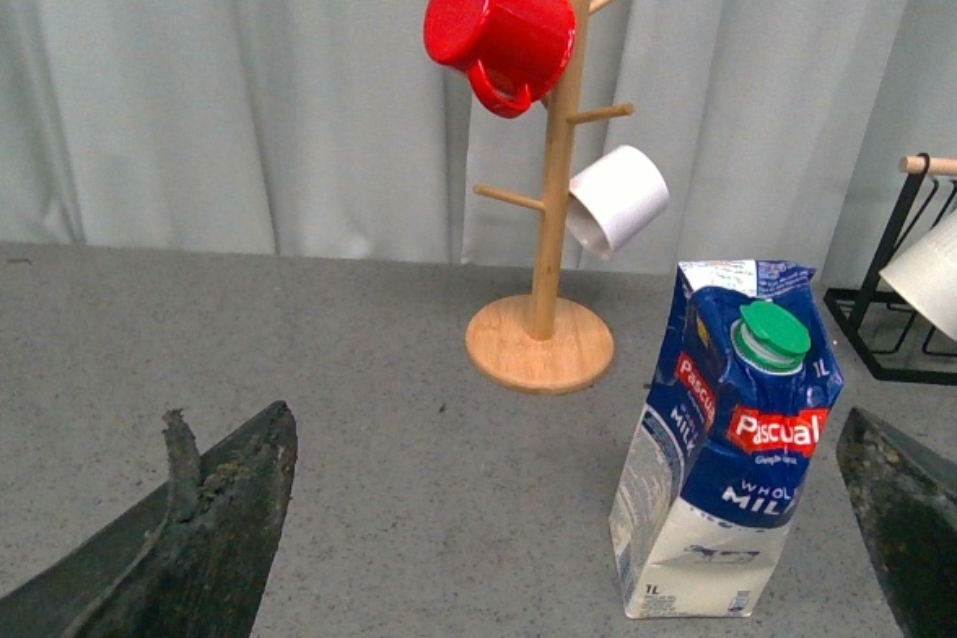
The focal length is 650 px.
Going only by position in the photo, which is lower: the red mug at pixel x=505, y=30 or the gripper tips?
the gripper tips
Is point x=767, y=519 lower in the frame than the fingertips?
yes
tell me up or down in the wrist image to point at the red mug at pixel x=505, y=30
up
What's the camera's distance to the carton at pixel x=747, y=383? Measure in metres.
about 0.272 meters
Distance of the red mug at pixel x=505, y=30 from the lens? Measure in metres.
about 0.376 meters
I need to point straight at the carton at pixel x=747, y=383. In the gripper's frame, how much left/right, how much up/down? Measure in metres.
0.093 meters right and 0.096 meters down
